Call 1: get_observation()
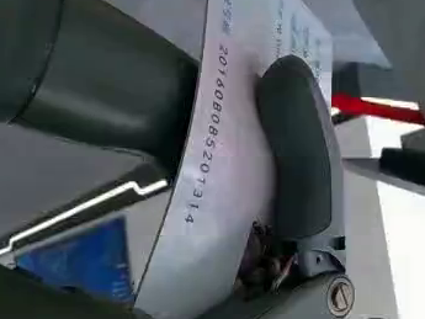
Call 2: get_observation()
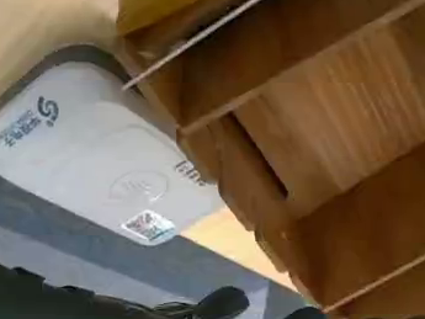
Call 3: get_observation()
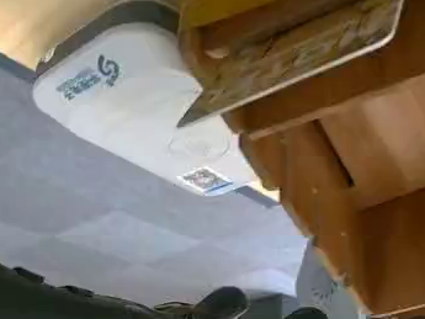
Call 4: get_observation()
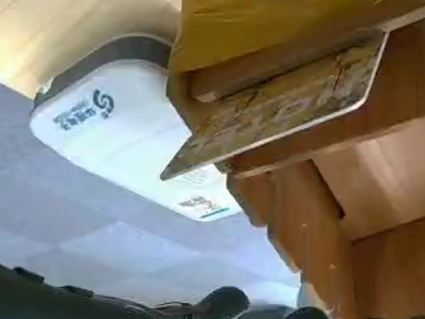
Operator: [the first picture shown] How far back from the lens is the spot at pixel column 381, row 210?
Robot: 3.00 metres, roughly.
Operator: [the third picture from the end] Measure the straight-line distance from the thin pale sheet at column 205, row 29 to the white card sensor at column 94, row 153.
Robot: It's about 0.12 metres.
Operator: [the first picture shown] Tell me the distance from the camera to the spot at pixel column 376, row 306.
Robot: Its depth is about 2.97 metres.
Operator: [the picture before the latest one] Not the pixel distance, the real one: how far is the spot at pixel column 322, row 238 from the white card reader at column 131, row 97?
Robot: The distance is about 0.11 metres.
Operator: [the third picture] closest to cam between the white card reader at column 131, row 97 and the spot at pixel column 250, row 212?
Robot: The white card reader at column 131, row 97 is closer.
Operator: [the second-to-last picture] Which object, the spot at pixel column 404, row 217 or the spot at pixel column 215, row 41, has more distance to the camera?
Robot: The spot at pixel column 404, row 217 is farther.
